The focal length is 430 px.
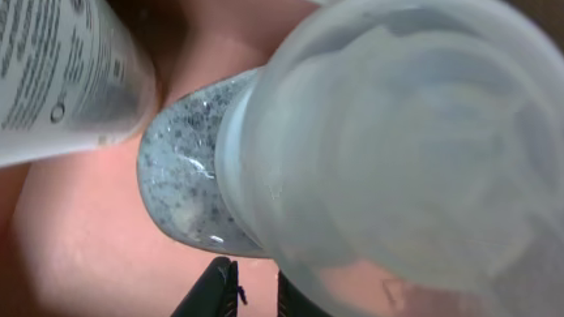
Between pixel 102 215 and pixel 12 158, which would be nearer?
pixel 12 158

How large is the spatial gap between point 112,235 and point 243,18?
117 mm

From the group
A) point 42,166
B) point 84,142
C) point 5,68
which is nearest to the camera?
point 5,68

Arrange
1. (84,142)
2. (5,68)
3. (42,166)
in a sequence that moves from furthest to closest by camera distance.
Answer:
(42,166), (84,142), (5,68)

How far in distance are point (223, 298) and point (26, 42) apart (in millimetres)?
58

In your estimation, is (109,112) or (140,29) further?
(140,29)

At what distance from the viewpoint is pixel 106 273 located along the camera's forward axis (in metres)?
0.196

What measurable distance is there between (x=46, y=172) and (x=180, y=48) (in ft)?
0.280

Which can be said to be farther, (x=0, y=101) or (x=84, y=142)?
(x=84, y=142)

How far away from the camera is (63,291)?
0.193 m

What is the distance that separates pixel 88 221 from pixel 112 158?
3.1 cm

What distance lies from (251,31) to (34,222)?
132 mm

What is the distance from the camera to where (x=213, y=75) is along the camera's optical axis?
199 millimetres

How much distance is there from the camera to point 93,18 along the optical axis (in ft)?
0.311

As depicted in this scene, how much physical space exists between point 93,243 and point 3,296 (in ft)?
0.155

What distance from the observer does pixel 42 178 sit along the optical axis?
0.190 meters

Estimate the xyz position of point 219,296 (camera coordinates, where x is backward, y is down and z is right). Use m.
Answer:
(-0.078, 0.025, -0.011)

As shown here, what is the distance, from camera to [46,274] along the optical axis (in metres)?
0.192

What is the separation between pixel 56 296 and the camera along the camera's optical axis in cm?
19.3

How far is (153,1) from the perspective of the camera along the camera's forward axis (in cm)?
17.8

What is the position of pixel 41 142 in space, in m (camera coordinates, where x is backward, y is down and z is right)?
(-0.089, -0.003, -0.053)

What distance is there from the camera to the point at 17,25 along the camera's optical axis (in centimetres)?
6.6

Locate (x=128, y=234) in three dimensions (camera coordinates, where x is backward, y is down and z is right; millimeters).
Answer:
(-197, 36, -72)
